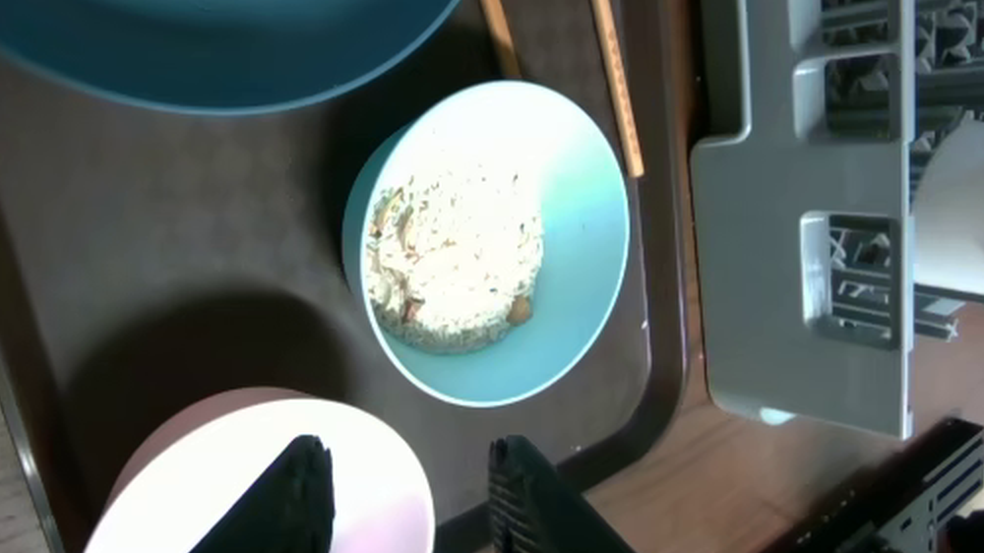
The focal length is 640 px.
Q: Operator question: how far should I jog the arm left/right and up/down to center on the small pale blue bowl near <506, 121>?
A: Right 4.1 centimetres / up 0.4 centimetres.
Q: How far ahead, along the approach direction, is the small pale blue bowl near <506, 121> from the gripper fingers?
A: About 17.6 centimetres.
